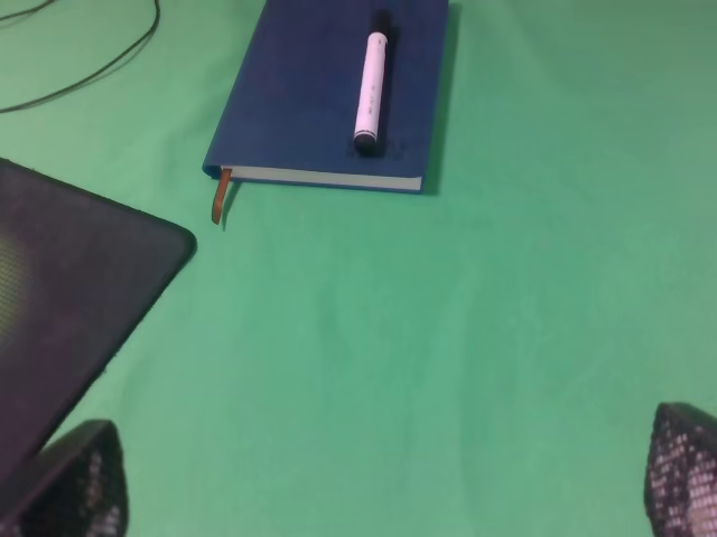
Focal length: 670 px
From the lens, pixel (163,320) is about 42.8 centimetres away.
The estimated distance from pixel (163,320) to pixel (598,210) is 29.2 centimetres.
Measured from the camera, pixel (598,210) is 44.8 centimetres away.
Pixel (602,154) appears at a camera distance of 47.8 centimetres.
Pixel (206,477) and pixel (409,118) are 28.2 centimetres apart.
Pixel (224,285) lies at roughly 43.9 centimetres from the camera.
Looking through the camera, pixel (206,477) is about 36.6 centimetres away.
